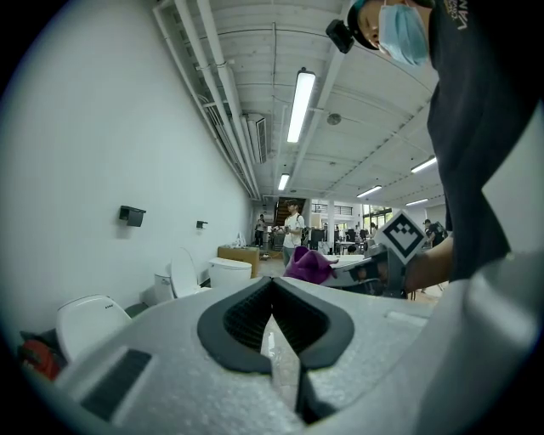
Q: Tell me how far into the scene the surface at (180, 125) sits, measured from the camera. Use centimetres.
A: Depth: 106.8 centimetres.
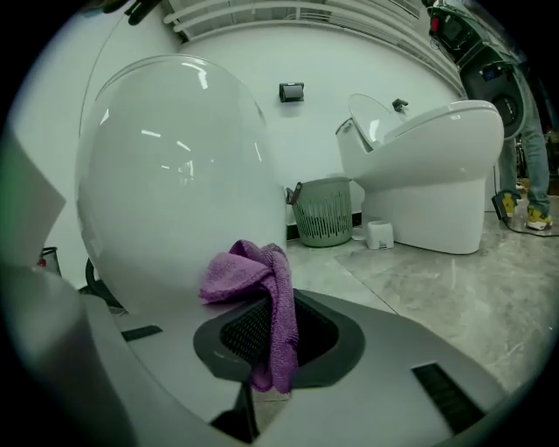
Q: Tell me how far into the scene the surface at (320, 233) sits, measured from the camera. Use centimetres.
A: Depth: 60.9 centimetres.
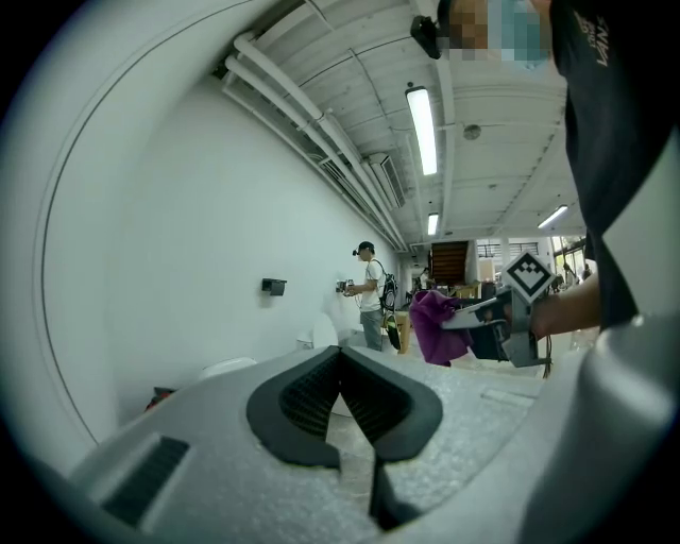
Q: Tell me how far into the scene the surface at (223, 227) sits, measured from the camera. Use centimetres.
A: Depth: 95.4 centimetres.
